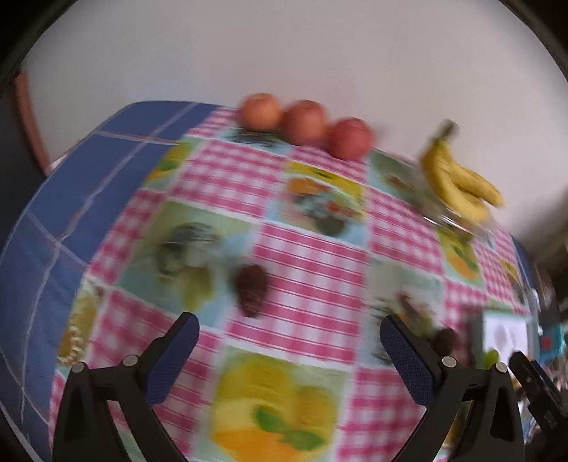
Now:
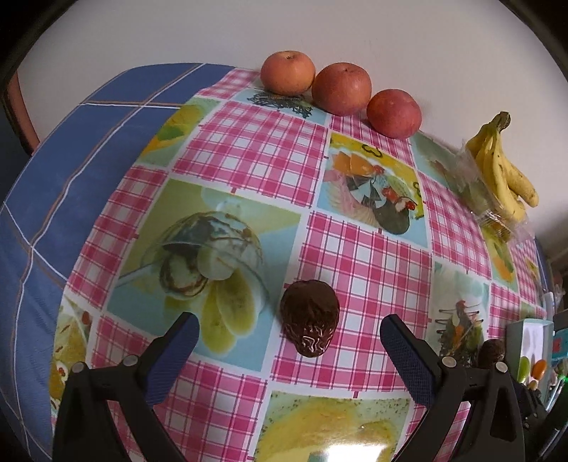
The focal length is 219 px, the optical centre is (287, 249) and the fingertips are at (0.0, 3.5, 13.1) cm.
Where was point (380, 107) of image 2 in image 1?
[334, 135]
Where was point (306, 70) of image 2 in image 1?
[273, 111]
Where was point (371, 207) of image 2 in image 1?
[314, 217]
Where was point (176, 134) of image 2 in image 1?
[171, 166]
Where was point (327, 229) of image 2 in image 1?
[275, 234]
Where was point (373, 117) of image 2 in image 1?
[332, 144]
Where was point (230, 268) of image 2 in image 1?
[202, 259]
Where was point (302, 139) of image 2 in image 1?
[264, 169]
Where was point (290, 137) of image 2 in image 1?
[254, 168]
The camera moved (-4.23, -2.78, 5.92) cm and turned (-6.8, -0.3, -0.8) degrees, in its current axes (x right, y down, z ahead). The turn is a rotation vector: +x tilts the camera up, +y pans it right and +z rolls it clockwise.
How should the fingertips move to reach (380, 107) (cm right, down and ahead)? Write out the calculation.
Match in image 1: (334, 135)
Lens distortion: too large to triangulate
Depth by eye ≈ 21.3 cm
Right of the camera ≈ 11.6 cm
Down from the camera ≈ -17.8 cm
From the fingertips = (right, down, depth) - fingertips = (11.6, -17.8, 21.3) - (0.0, 3.5, 13.1) = (11.6, -21.3, 8.2) cm
If I closed now, would that point be between the fingertips? no
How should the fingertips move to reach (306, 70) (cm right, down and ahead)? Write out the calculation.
Match in image 1: (273, 111)
Lens distortion: too large to triangulate
Depth by eye ≈ 20.1 cm
Right of the camera ≈ 2.4 cm
Down from the camera ≈ -22.1 cm
From the fingertips = (right, down, depth) - fingertips = (2.4, -22.1, 20.1) - (0.0, 3.5, 13.1) = (2.4, -25.6, 7.0) cm
If I closed now, would that point be between the fingertips? no
